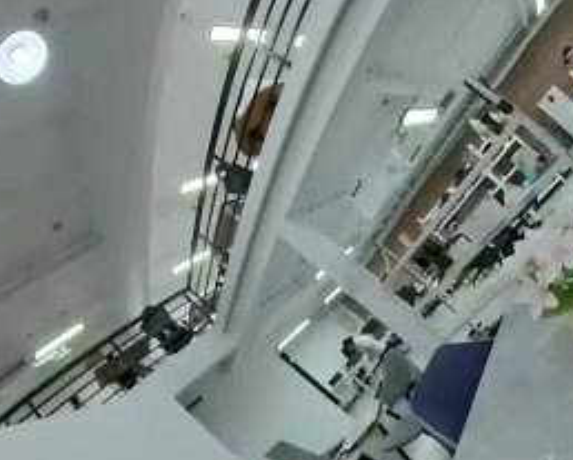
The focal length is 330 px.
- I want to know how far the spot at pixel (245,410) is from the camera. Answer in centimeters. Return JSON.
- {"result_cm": 458}
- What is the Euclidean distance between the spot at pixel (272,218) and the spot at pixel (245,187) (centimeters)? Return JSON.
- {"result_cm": 66}
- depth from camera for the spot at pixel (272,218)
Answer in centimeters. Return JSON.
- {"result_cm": 360}
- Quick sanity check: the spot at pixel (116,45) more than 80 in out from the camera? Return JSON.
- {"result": true}
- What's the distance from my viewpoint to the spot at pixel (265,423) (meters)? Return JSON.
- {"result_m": 4.46}
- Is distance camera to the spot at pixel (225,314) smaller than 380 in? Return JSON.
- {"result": true}
